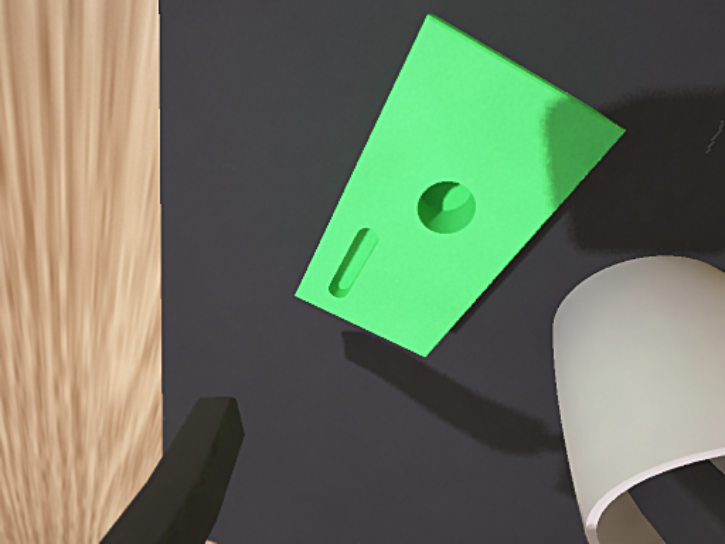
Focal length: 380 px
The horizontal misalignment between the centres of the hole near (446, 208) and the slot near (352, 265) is 28mm.
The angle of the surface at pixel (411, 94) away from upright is 90 degrees.
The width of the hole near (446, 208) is 13mm.
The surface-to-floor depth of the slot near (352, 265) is 4mm.
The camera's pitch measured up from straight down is 36 degrees.
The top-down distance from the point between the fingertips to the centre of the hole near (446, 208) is 46mm.
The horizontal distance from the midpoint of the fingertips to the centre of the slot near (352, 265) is 35mm.
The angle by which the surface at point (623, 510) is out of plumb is 3 degrees.
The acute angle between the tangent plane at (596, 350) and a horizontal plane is 84 degrees.
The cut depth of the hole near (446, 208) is 13mm.
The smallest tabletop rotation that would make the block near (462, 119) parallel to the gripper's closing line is 64 degrees.
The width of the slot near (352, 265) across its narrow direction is 6mm.
